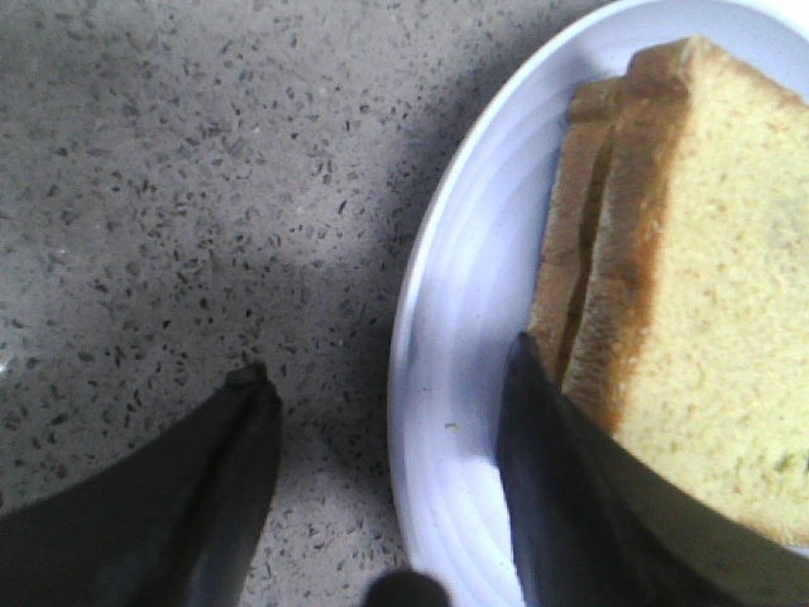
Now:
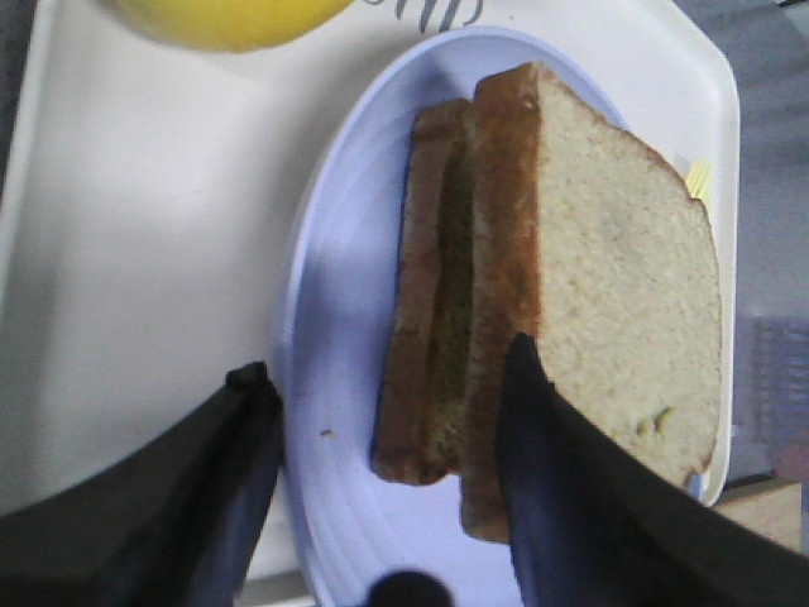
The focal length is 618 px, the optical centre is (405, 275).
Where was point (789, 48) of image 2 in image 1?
out of view
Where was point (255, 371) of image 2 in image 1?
on the gripper
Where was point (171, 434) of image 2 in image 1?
on the gripper
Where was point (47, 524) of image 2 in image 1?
on the gripper
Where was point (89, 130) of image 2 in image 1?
out of view
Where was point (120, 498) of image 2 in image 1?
on the gripper
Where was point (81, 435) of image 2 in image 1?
out of view
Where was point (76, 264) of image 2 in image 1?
out of view
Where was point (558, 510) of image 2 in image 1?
on the gripper
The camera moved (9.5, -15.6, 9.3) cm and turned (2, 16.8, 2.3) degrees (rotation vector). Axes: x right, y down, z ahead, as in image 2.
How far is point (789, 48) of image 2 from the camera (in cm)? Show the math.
In image 1: out of view, so can't triangulate
Depth ≈ 55.7 cm
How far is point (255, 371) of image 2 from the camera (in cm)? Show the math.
In image 1: it moves with the camera, so can't triangulate
Depth ≈ 11.2 cm
